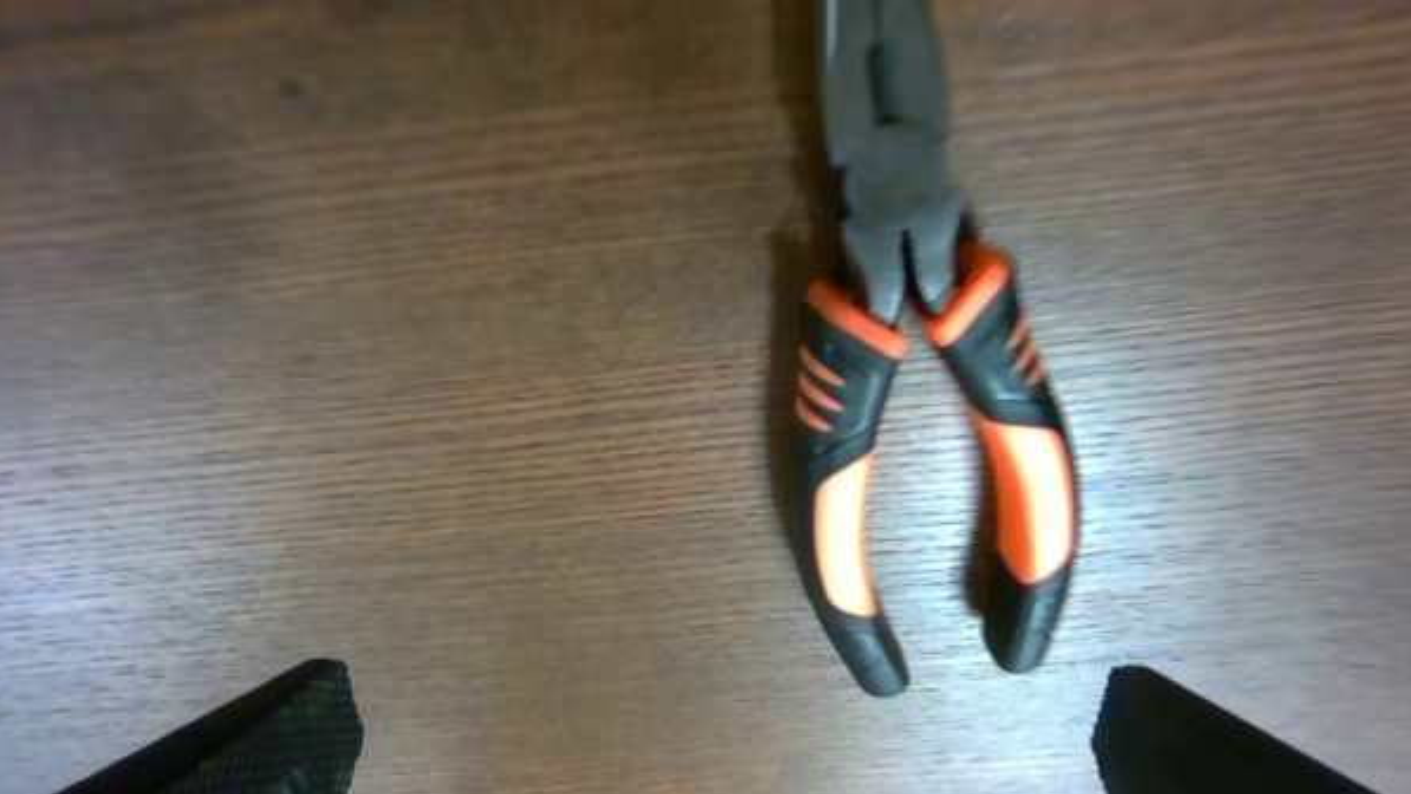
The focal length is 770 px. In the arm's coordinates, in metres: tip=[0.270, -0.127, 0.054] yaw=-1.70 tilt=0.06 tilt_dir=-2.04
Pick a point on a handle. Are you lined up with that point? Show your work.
Handle: at (982, 334)
Spot straight below the gripper: (710, 457)
Gap right in the picture ~ 0.044 m
Gap up in the picture ~ 0.032 m
Picture right, in the arm's axes = (cos(yaw), sin(yaw)) = (cos(-1.70), sin(-1.70)) = (-0.129, -0.992)
Picture up, in the arm's axes = (-sin(yaw), cos(yaw)) = (0.992, -0.129)
Move = gap right * picture right + gap up * picture up = 0.044 * (-0.129, -0.992) + 0.032 * (0.992, -0.129) = (0.026, -0.048) m
New position = tip + move = (0.270, -0.127) + (0.026, -0.048) = (0.296, -0.175) m
Length of the move = sqrt(0.026**2 + (-0.048)**2) = 0.055 m
Lined up (within 0.02 m)? 0.055 >= 0.02, so no
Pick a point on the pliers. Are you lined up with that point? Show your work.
Pliers: at (913, 249)
Spot straight below the gripper: (710, 457)
Gap right in the picture ~ 0.033 m
Gap up in the picture ~ 0.045 m
Picture right, in the arm's axes = (cos(yaw), sin(yaw)) = (cos(-1.70), sin(-1.70)) = (-0.129, -0.992)
Picture up, in the arm's axes = (-sin(yaw), cos(yaw)) = (0.992, -0.129)
Move = gap right * picture right + gap up * picture up = 0.033 * (-0.129, -0.992) + 0.045 * (0.992, -0.129) = (0.040, -0.039) m
New position = tip + move = (0.270, -0.127) + (0.040, -0.039) = (0.310, -0.166) m
Length of the move = sqrt(0.040**2 + (-0.039)**2) = 0.056 m
Lined up (within 0.02 m)? 0.056 >= 0.02, so no
